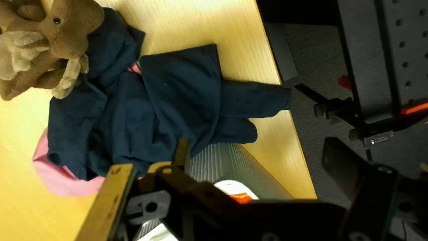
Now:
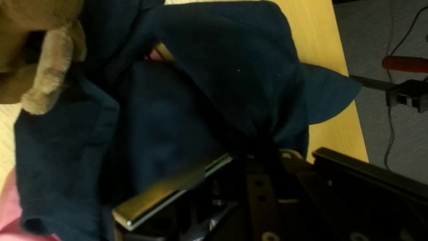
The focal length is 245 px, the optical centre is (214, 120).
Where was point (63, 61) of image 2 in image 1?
[74, 74]
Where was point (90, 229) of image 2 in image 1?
[82, 161]
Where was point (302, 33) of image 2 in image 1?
[244, 58]
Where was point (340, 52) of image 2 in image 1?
[276, 73]
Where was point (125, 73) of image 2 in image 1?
[116, 78]
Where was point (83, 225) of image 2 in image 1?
[80, 159]
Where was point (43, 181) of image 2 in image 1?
[63, 133]
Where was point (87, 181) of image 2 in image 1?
[84, 136]
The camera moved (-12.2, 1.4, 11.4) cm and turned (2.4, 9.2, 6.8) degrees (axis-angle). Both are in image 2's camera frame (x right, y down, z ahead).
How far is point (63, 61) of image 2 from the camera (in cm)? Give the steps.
Match in image 1: (74, 74)
Lens distortion: small
Corrected for the turn = (74, 74) rotated by (-2.4, -9.2, -6.8) degrees = (13, 101)
Shift in x = 13 - 63 = -50 px
Pixels from centre = 13 - 214 = -201 px
Depth = (focal length * move right - pixels from centre * move ahead) / shift = (245 * (-12.2) - (-201) * 11.4) / (-50) = (-2989 - (-2291.4)) / (-50) = -697.6 / (-50) = 14.0 cm
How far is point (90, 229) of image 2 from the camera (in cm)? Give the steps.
Match in image 1: (82, 161)
Lens distortion: small
Corrected for the turn = (82, 161) rotated by (-2.4, -9.2, -6.8) degrees = (32, 196)
Shift in x = 32 - 90 = -58 px
Pixels from centre = 32 - 214 = -182 px
Depth = (focal length * move right - pixels from centre * move ahead) / shift = (245 * (-12.2) - (-182) * 11.4) / (-58) = (-2989 - (-2074.8)) / (-58) = -914.2 / (-58) = 15.8 cm
